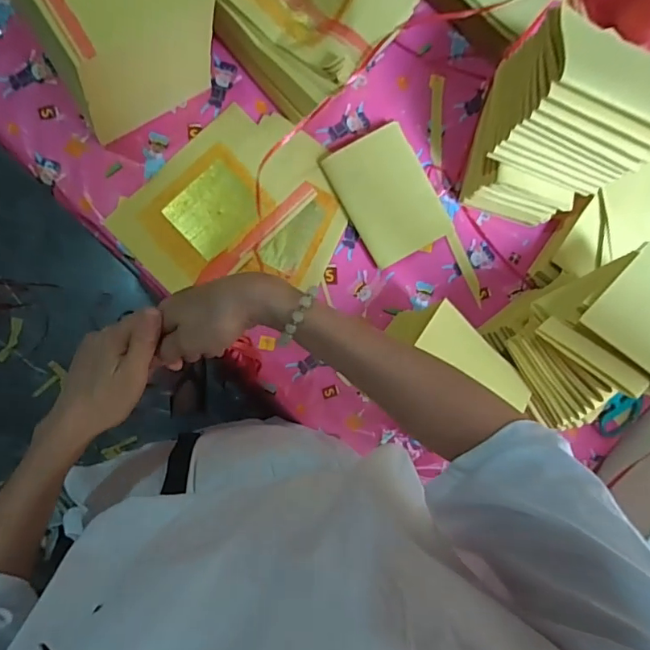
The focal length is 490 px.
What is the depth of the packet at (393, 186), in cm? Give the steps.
Opposite edges: (358, 138), (419, 251)
Actual size ≈ 17.1 cm
Size in pixels = √((419 - 358)² + (251 - 138)²) = 128 px
Distance from the camera = focal length · actual size / size in pixels = 490 · 17.1 / 128 = 65.5 cm
